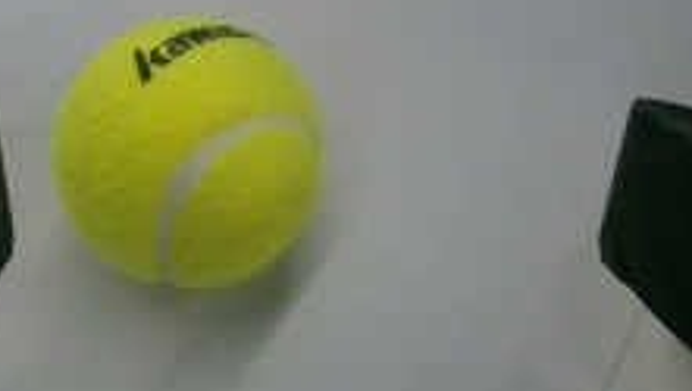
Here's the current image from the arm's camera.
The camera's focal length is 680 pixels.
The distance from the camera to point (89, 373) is 16.6 cm.
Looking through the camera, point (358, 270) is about 19.8 cm away.
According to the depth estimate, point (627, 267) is 9.8 cm from the camera.
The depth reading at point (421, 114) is 23.1 cm.
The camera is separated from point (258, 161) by 14.5 cm.
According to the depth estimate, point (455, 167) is 22.3 cm from the camera.
